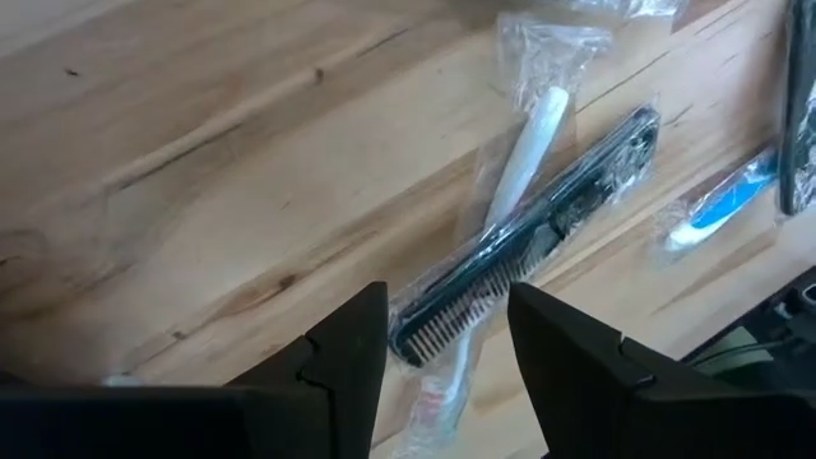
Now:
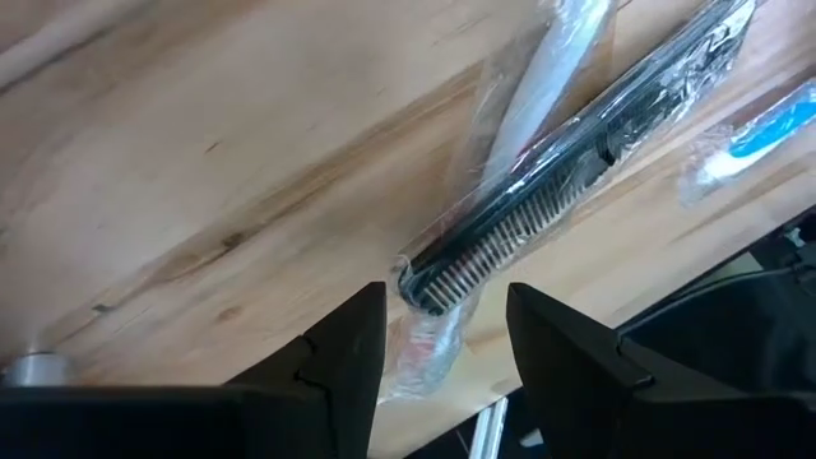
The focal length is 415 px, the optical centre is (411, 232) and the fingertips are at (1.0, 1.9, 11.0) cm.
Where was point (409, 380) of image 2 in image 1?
[422, 432]
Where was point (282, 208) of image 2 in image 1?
[327, 256]
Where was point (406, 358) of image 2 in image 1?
[417, 409]
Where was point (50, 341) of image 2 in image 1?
[129, 364]
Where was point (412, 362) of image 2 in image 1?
[423, 413]
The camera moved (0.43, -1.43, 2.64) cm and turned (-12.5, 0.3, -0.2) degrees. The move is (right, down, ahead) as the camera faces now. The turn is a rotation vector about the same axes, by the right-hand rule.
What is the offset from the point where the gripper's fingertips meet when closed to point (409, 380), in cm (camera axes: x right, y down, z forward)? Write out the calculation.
Same point in image 1: (422, 432)
Lens distortion: small
Corrected for the turn = (422, 432) rotated by (12.5, -0.3, 0.2) degrees = (419, 330)
Parallax in y = 330 - 380 = -50 px
Pixels from centre = 330 - 232 = 98 px
Depth = (focal length * move down - pixels from centre * move ahead) / parallax = (415 * (-1.43) - 98 * 2.64) / (-50) = (-593.45 - 258.72) / (-50) = -852.17 / (-50) = 17.0 cm
Right of the camera = (x - centre x) * depth / focal length = (409 - 411) * 17.0 / 415 = -0.1 cm
Down from the camera = (y - centre y) * depth / focal length = (380 - 232) * 17.0 / 415 = 6.1 cm
From the fingertips = (right, down, depth) - fingertips = (-0.1, 6.1, 17.0) - (1.0, 1.9, 11.0) = (-1.1, 4.2, 6.0) cm
If I closed now, would that point be between the fingertips? no
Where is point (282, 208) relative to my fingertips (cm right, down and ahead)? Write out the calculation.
Same point in image 1: (327, 256)
Lens distortion: small
Corrected for the turn = (327, 256) rotated by (12.5, -0.3, 0.2) degrees = (324, 165)
Parallax in y = 165 - 208 = -43 px
Pixels from centre = 165 - 232 = -67 px
Depth = (focal length * move down - pixels from centre * move ahead) / parallax = (415 * (-1.43) - (-67) * 2.64) / (-43) = (-593.45 - (-176.88)) / (-43) = -416.57 / (-43) = 9.7 cm
Right of the camera = (x - centre x) * depth / focal length = (282 - 411) * 9.7 / 415 = -3.0 cm
Down from the camera = (y - centre y) * depth / focal length = (208 - 232) * 9.7 / 415 = -0.6 cm
From the fingertips = (right, down, depth) - fingertips = (-3.0, -0.6, 9.7) - (1.0, 1.9, 11.0) = (-4.0, -2.5, -1.3) cm
If I closed now, would that point be between the fingertips? no
